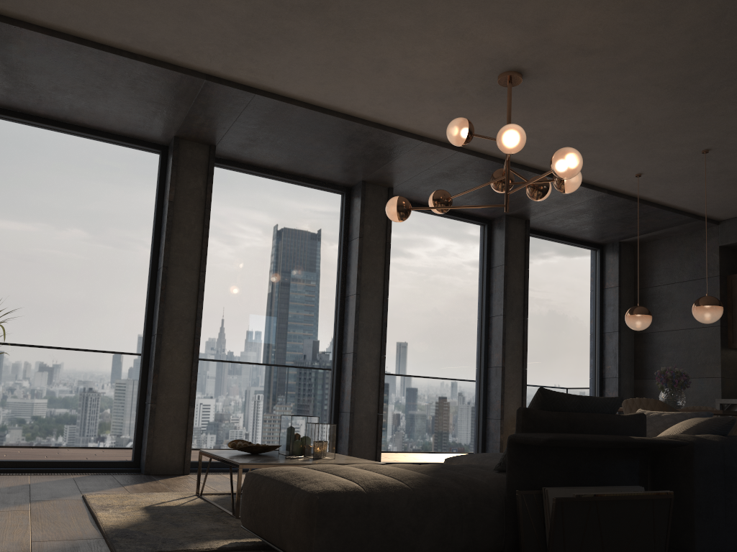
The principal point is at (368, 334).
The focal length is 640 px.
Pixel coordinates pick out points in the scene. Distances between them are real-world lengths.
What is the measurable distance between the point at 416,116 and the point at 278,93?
1.13m

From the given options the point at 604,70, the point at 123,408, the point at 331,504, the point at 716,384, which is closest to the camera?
the point at 331,504

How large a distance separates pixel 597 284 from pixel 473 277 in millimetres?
2066

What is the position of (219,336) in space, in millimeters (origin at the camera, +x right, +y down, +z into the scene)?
(-1421, 24, 6078)

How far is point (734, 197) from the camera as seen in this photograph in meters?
6.71

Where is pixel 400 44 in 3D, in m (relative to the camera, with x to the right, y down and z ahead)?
(0.21, -1.92, 4.21)

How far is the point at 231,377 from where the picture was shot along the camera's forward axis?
20.0 ft

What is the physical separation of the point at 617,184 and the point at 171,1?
4609 mm

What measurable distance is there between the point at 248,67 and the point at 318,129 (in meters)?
0.99

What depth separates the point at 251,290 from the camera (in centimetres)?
626

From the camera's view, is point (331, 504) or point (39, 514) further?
point (39, 514)

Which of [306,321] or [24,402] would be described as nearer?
[24,402]

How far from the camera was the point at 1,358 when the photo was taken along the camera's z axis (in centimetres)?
521

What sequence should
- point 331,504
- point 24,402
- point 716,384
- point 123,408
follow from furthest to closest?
point 716,384, point 123,408, point 24,402, point 331,504

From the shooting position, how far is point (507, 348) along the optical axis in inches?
291

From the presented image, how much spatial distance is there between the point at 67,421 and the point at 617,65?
16.7ft

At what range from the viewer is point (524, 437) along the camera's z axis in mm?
2599

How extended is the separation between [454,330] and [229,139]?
327 centimetres

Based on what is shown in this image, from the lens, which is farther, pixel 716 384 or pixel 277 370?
pixel 716 384

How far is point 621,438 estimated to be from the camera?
106 inches

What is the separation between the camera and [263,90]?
16.1 ft

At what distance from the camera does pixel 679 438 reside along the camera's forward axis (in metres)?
2.98

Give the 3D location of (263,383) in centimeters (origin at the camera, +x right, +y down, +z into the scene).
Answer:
(-104, 48, 624)
